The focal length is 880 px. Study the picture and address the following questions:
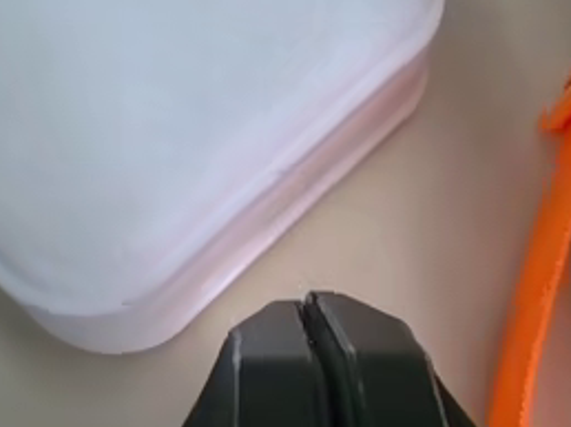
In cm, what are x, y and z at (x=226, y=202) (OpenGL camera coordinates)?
(-0.7, 0.1, -10.9)

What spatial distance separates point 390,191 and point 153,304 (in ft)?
0.138

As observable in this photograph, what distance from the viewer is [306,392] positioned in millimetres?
70

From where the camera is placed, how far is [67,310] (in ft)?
0.339

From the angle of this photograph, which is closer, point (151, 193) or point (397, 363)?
point (397, 363)

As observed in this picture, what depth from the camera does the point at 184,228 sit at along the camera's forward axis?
108 millimetres

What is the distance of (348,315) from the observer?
8.2 cm

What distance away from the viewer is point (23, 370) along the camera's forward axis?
12.2cm

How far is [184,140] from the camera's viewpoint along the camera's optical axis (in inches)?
4.39

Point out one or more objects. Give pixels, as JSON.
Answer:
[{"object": "orange strap", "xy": [565, 228]}]

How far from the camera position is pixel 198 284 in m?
0.115

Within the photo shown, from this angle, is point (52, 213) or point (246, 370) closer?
point (246, 370)

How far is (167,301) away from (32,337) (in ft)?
0.084

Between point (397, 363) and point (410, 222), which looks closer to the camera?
point (397, 363)

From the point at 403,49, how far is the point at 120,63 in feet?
0.123

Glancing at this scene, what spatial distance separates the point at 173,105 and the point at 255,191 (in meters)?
0.016

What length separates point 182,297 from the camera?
0.114 meters

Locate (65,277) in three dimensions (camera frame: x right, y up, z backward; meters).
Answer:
(-0.027, -0.008, -0.105)
